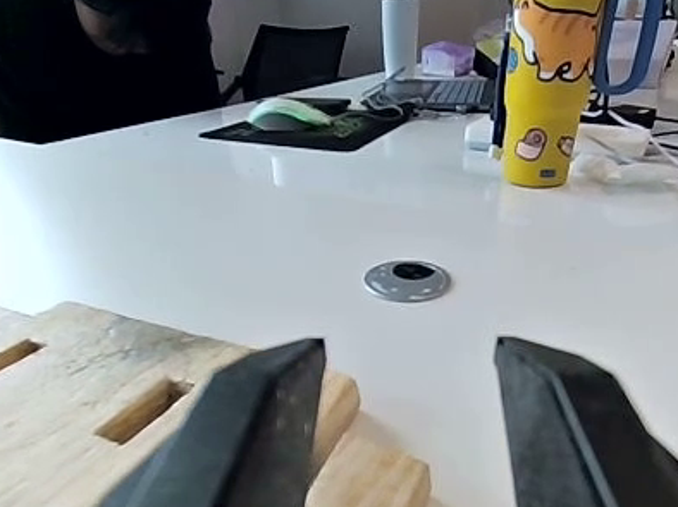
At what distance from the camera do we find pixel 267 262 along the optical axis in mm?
387

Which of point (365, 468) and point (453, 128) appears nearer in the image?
point (365, 468)

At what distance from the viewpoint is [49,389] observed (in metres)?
0.21

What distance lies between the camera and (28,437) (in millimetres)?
184

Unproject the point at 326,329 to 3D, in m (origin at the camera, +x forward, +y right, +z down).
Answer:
(0.295, -0.007, 0.043)

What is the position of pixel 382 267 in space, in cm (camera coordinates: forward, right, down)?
(36.1, 3.0, 1.0)

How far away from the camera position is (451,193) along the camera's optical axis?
1.709 ft

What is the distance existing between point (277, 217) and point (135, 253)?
0.395 ft

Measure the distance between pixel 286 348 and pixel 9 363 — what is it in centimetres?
20.1

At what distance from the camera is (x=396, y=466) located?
0.552 feet

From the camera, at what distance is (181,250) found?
415 millimetres

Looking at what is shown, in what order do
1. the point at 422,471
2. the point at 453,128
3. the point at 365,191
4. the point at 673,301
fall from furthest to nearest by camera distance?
the point at 453,128 → the point at 365,191 → the point at 673,301 → the point at 422,471

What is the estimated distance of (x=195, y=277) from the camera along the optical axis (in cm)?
36.8

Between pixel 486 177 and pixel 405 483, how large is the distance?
459 millimetres

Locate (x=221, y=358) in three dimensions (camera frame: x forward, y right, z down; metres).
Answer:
(0.226, -0.050, 0.045)

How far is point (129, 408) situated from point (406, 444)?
0.353 ft

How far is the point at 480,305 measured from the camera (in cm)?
31.1

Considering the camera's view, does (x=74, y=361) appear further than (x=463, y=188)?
No

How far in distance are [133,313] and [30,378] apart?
0.11 meters

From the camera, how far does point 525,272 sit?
34.9 centimetres

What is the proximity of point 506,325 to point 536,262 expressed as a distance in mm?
97

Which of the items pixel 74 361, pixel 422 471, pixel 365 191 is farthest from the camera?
pixel 365 191

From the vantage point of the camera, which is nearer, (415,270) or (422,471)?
(422,471)
